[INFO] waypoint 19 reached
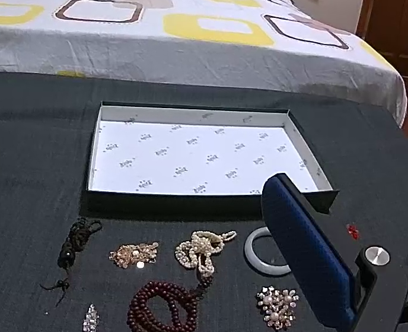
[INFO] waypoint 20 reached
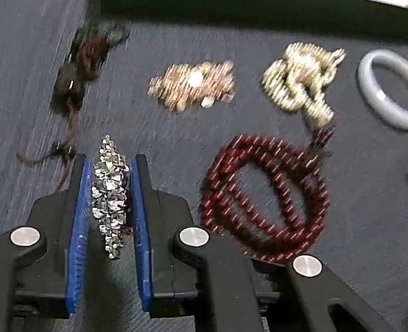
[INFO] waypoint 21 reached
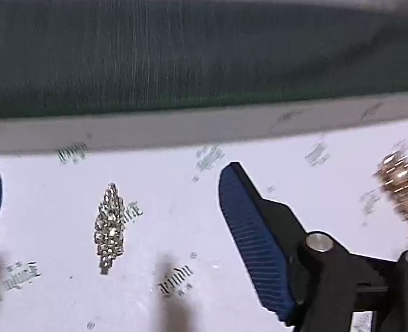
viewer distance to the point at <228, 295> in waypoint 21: 17.3 centimeters.
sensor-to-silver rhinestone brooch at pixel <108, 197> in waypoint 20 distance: 11.7 centimeters.
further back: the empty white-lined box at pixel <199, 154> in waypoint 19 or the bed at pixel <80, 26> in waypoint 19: The bed.
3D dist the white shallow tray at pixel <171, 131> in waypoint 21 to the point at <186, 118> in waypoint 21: 1.2 centimeters.
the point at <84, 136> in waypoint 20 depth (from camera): 17.7 centimeters.
